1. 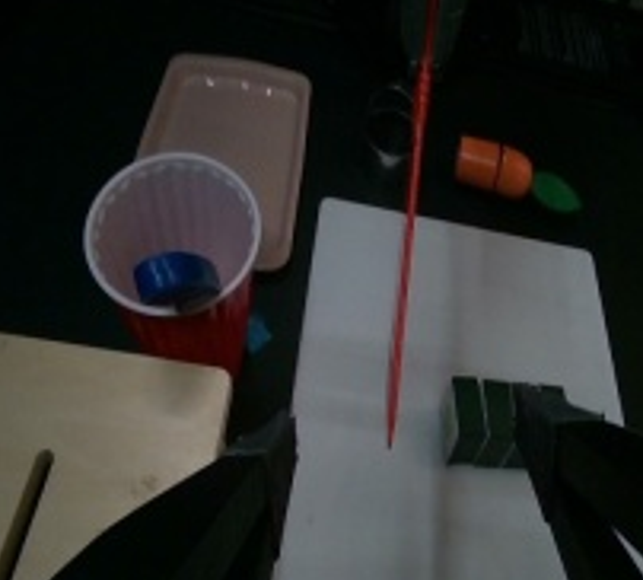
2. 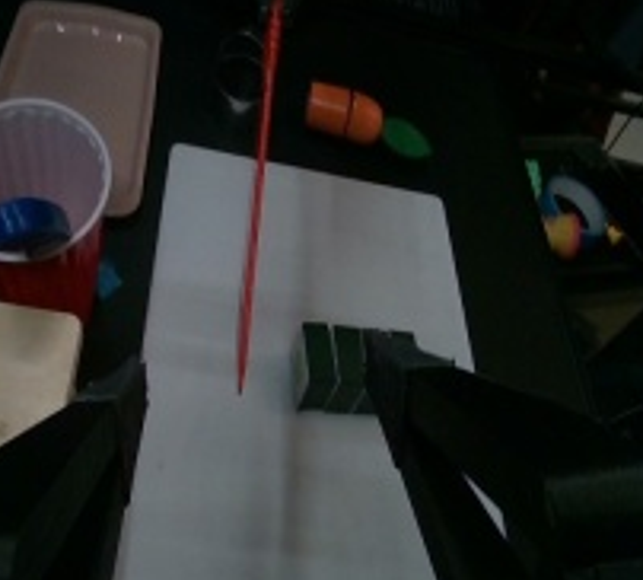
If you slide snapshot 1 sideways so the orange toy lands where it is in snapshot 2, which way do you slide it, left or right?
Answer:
left
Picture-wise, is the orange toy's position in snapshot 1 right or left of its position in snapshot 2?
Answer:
right
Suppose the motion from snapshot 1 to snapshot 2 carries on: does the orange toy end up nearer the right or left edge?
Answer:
left
